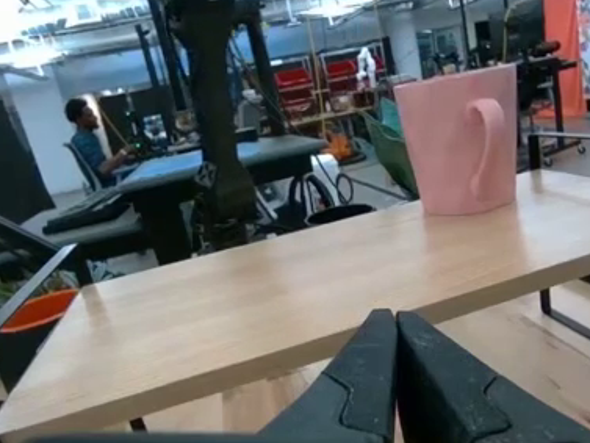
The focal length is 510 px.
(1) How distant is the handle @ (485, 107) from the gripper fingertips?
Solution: 291 mm
